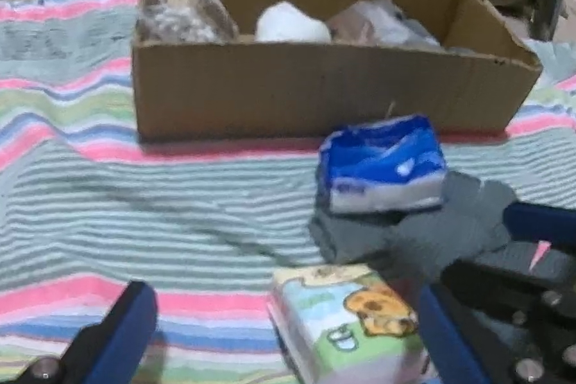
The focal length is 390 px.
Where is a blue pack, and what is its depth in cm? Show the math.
Position in the image: (376, 167)
Edges: (319, 176), (443, 158)
Size in the image = √((443 − 319)² + (176 − 158)²) = 125 px
True size ≈ 5.8 cm
Distance from the camera = focal length × true size ÷ size in the image = 390 × 5.8 ÷ 125 = 18.1 cm
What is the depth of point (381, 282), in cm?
16.1
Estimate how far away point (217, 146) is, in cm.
21.3
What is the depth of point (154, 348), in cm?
13.5
